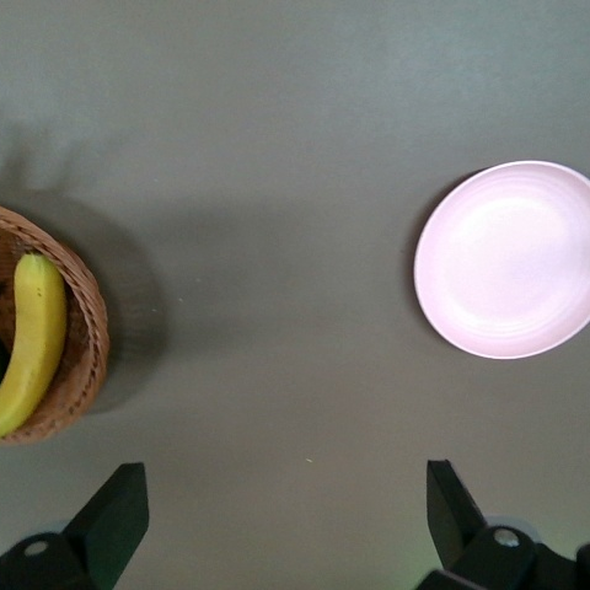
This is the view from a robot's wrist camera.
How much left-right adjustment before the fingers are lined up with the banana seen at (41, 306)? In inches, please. Just about 9.3 inches to the left.
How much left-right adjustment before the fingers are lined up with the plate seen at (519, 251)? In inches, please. Just about 8.4 inches to the right.
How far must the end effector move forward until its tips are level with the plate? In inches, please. 12.4 inches in the pointing direction.
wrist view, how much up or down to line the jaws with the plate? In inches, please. That's 2.7 inches up, gripper frame.
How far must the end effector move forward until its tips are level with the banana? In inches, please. The banana: 10.6 inches.
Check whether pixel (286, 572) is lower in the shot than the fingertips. Yes.
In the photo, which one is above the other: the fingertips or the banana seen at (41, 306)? The banana seen at (41, 306) appears above the fingertips in the photo.
